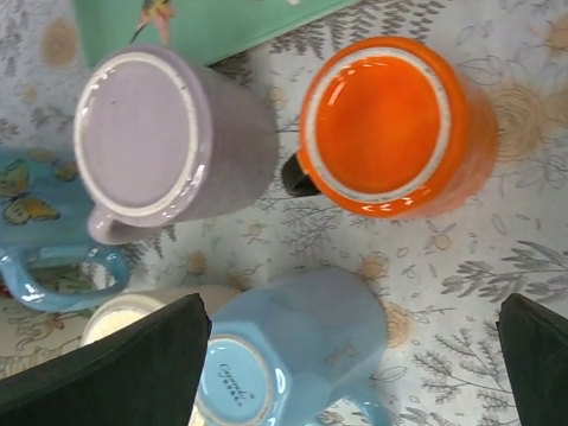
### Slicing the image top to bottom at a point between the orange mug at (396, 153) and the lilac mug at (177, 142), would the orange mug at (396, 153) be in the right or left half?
right

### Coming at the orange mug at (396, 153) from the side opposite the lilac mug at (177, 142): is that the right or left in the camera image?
right

